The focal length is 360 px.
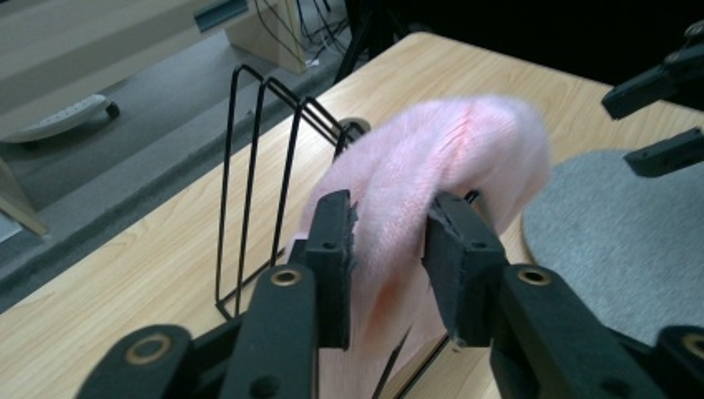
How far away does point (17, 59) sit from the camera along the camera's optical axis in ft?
3.068

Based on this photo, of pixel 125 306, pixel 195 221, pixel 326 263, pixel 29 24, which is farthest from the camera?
pixel 29 24

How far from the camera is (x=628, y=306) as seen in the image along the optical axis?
26.5 centimetres

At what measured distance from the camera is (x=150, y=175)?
4.239 feet

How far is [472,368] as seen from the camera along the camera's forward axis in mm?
253

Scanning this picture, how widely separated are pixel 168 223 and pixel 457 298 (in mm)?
361

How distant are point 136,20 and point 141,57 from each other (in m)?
0.107

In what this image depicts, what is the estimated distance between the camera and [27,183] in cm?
132.5

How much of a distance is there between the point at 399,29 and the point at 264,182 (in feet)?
3.985

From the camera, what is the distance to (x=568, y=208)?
0.325 metres

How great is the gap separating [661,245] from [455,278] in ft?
1.046

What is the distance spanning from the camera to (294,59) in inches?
63.27

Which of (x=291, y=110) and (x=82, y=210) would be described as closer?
(x=82, y=210)

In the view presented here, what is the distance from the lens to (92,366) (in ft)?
0.924

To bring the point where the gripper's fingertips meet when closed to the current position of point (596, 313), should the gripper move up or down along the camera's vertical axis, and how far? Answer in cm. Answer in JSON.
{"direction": "down", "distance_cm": 7.7}

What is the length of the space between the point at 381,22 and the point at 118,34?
0.884 m

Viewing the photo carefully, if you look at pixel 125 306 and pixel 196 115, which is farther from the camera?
pixel 196 115

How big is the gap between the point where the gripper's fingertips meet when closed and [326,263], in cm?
4.2

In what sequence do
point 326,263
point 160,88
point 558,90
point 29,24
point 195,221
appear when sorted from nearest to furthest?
point 326,263, point 195,221, point 558,90, point 29,24, point 160,88

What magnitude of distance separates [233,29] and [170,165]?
86.3 centimetres

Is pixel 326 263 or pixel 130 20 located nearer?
pixel 326 263

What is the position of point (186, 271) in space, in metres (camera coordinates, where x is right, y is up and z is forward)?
(-0.152, -0.066, 0.329)

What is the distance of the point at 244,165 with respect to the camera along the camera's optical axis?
41.4cm

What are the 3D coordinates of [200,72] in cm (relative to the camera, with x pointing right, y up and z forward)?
(-73.3, 61.1, 172.3)

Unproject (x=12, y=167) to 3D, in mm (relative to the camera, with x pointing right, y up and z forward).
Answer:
(-1324, 126, 1392)

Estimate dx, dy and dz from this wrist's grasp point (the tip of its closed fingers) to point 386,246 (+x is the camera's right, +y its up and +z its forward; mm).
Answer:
(-1, -5, -22)

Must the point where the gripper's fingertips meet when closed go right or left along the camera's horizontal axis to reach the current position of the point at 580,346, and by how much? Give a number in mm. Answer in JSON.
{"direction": "right", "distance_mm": 23}
